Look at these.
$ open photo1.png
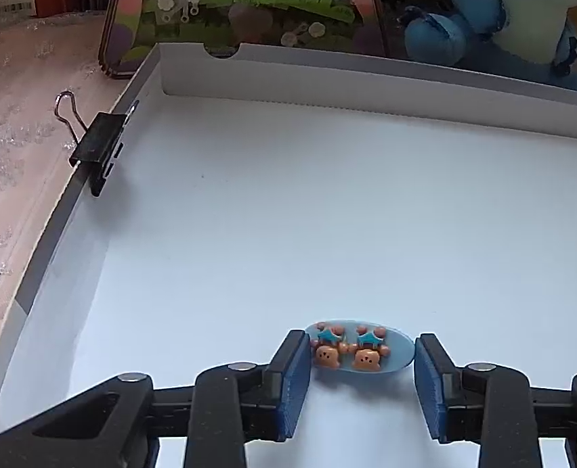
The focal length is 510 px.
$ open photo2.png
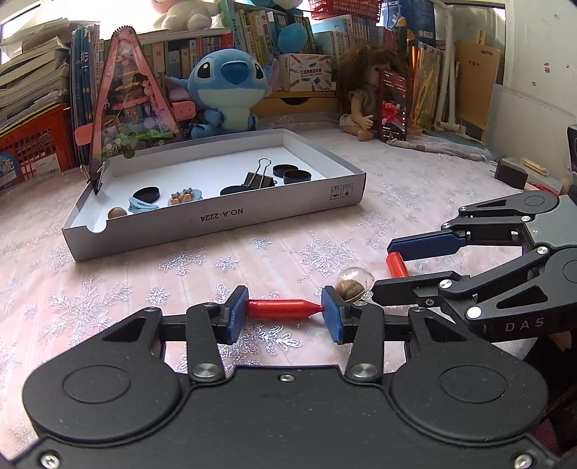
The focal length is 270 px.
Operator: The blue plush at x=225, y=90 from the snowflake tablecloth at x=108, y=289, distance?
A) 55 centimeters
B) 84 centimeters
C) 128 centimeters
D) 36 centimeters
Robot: D) 36 centimeters
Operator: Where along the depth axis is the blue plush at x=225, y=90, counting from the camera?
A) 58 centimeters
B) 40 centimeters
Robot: B) 40 centimeters
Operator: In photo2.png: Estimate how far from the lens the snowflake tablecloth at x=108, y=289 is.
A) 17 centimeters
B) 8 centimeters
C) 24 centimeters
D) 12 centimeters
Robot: A) 17 centimeters
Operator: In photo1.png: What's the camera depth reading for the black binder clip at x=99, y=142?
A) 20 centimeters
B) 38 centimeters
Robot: A) 20 centimeters
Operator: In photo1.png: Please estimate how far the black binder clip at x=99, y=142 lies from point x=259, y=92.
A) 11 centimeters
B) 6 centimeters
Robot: A) 11 centimeters
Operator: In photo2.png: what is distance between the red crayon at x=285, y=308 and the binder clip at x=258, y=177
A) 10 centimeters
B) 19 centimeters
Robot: B) 19 centimeters
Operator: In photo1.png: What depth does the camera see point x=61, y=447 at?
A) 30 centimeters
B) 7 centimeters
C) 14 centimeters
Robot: B) 7 centimeters
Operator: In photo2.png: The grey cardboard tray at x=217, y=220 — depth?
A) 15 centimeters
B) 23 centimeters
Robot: B) 23 centimeters
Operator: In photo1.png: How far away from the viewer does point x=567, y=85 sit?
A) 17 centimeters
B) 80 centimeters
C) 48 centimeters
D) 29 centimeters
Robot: D) 29 centimeters
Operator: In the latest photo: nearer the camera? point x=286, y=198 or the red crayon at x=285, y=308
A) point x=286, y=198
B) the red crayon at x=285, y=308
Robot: B) the red crayon at x=285, y=308
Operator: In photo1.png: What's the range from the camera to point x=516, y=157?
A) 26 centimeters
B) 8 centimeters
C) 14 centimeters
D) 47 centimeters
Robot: A) 26 centimeters
